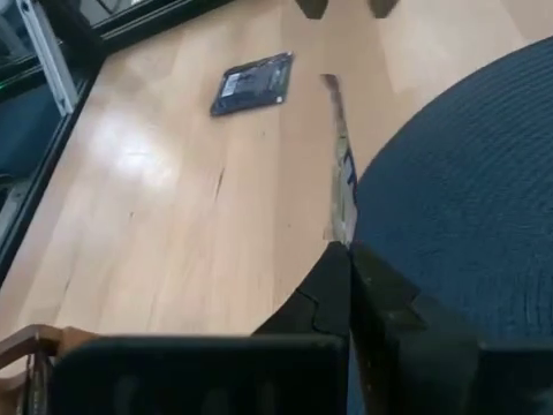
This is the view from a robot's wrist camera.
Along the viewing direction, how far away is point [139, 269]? about 29.4 centimetres
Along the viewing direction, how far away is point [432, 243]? about 19.9 centimetres
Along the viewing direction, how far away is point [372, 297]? about 7.3 centimetres
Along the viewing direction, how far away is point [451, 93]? about 24.7 centimetres
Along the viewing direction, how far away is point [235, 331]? about 22.8 centimetres
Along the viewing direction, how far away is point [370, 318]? about 7.5 centimetres
